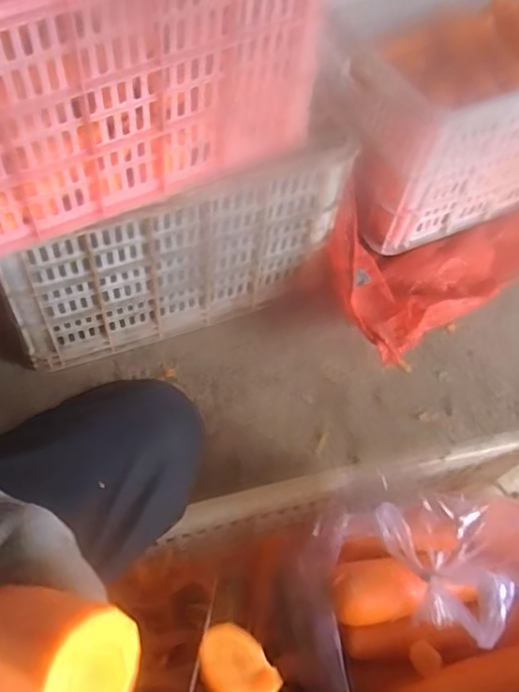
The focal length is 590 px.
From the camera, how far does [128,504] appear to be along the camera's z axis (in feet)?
1.431

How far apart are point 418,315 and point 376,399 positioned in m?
0.137

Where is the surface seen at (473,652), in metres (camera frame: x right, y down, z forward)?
(0.165, 0.243, 0.493)

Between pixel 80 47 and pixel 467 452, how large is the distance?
50.0cm

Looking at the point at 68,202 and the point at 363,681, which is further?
the point at 68,202

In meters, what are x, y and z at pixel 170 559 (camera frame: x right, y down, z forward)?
(-0.096, 0.228, 0.614)

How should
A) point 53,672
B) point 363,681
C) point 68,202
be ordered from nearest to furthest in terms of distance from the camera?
point 53,672 → point 363,681 → point 68,202

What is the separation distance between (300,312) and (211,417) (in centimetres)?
22.5

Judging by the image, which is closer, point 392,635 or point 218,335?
point 392,635

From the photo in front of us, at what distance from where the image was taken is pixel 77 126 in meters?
0.548

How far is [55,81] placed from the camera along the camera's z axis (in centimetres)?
50.7

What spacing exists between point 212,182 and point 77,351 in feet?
1.076

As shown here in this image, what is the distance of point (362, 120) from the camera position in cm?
91.4

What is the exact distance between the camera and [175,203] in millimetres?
699

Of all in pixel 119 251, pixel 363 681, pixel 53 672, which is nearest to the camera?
pixel 53 672

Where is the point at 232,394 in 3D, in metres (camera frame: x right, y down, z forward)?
(-0.043, 0.073, 0.878)

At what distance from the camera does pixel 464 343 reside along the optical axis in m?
0.923

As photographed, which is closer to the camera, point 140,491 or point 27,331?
point 140,491

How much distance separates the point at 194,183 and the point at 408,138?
351 mm

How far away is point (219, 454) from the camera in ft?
2.812

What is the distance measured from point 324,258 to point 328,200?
0.134 m

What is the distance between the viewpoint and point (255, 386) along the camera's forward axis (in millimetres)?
885

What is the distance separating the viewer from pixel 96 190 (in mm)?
628
